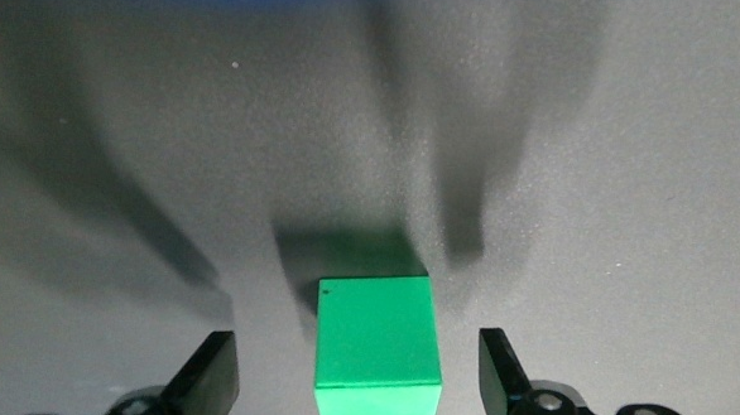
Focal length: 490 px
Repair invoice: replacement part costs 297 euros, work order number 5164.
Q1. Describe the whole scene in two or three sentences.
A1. A plain green block sits on a grey, slightly speckled surface, with a black gripper finger on each side of it and a gap between each finger and the block. Dark, soft shadows stretch across the surface above them. A bit of blue shows at the top edge of the picture.

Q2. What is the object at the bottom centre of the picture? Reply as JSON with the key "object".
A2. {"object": "green cube"}

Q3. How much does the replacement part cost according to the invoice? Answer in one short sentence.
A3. The replacement part costs 297 euros.

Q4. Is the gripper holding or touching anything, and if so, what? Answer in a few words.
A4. Nothing, its fingers are open.

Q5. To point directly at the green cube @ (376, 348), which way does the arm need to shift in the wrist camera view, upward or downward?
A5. up

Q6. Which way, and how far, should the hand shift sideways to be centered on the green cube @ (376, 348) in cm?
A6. right by 0.7 centimetres

